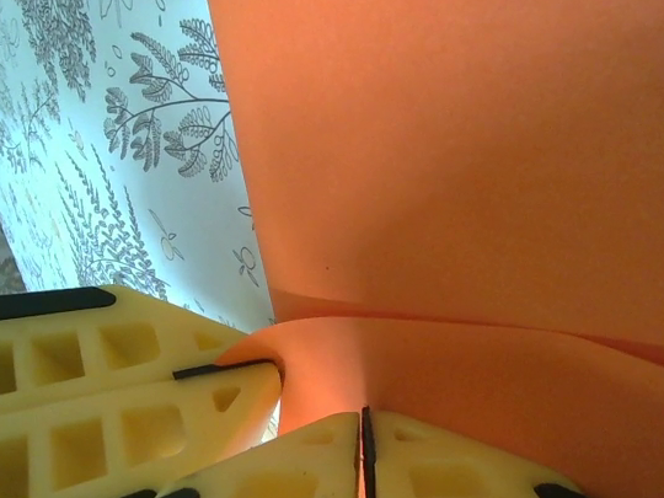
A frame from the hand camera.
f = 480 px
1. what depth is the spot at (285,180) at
Depth: 0.088 metres.
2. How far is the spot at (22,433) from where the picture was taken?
The depth is 0.080 metres.
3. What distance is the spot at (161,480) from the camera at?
I'd say 0.082 metres.
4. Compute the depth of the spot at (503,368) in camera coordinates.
Approximately 0.064 metres.
